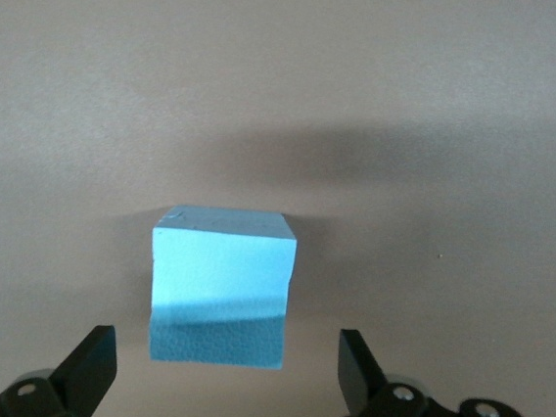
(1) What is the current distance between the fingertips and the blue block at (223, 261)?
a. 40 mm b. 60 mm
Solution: a.
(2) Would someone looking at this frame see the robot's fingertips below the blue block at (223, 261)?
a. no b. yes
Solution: b.
